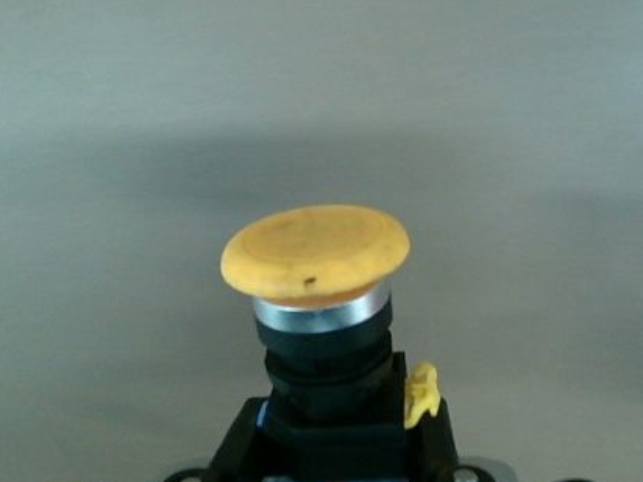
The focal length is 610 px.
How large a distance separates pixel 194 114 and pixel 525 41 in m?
0.142

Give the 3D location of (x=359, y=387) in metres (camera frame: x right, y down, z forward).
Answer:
(0.008, 0.031, 0.130)

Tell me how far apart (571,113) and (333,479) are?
0.168 metres

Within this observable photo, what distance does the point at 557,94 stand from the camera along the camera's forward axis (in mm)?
226

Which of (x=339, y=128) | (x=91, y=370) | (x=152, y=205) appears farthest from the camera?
(x=91, y=370)

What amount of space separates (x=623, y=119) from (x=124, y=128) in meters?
0.211

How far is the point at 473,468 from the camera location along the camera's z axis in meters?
0.119

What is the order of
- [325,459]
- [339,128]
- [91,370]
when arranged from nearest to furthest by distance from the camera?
[325,459] < [339,128] < [91,370]

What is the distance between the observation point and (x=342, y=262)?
0.407 feet

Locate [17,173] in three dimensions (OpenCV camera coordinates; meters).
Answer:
(-0.139, -0.031, 0.291)

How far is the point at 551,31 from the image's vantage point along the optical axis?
0.730 feet

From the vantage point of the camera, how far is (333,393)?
0.129m

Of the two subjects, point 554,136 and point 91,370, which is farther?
point 91,370

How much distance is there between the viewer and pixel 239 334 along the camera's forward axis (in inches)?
11.05

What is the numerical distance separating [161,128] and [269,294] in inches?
6.68

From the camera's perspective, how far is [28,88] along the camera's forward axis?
282 millimetres

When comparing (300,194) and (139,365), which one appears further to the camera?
(139,365)

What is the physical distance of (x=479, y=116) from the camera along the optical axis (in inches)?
9.28

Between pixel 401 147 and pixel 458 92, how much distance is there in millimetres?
32

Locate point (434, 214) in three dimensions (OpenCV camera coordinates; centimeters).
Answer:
(4.7, -1.1, 24.8)

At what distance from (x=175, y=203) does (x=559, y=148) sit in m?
0.166

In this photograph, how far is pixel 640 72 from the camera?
0.217m

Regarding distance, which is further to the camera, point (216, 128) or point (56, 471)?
point (56, 471)
